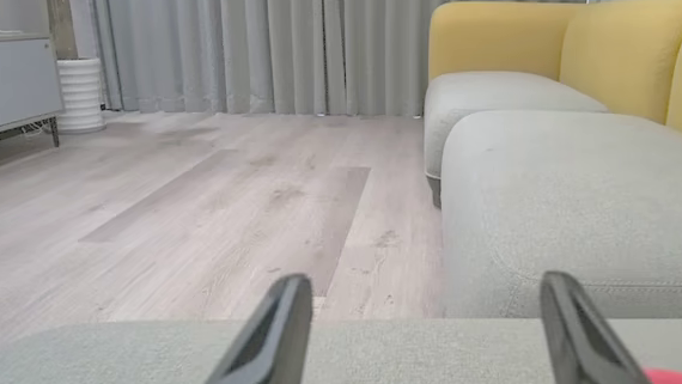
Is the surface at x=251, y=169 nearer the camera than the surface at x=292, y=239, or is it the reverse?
surface at x=292, y=239

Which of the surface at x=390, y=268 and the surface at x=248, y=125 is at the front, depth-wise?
surface at x=390, y=268

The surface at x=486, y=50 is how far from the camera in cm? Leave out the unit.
268

